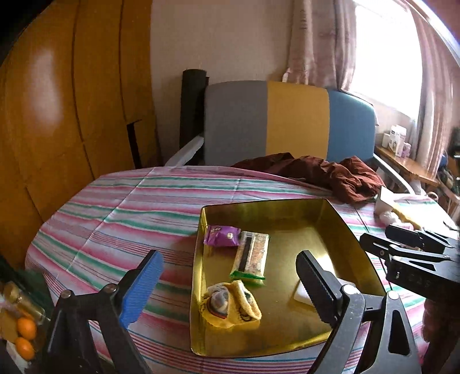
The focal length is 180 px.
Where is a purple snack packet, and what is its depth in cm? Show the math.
Location: (221, 236)
Opposite edges: (205, 235), (238, 237)
Size in the image = sqrt((238 - 205)^2 + (237 - 235)^2) = 33 px
True size ≈ 6.3 cm
Distance = focal length * true size / size in the image = 180 * 6.3 / 33 = 34.4 cm
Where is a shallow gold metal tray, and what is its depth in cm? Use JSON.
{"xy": [339, 230], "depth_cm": 30.6}
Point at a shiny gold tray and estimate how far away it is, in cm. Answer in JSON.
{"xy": [287, 213], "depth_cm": 37.8}
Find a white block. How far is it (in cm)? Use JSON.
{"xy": [301, 296], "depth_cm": 22.6}
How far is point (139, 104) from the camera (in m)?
1.02
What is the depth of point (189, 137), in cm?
112.1
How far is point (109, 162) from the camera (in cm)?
84.9
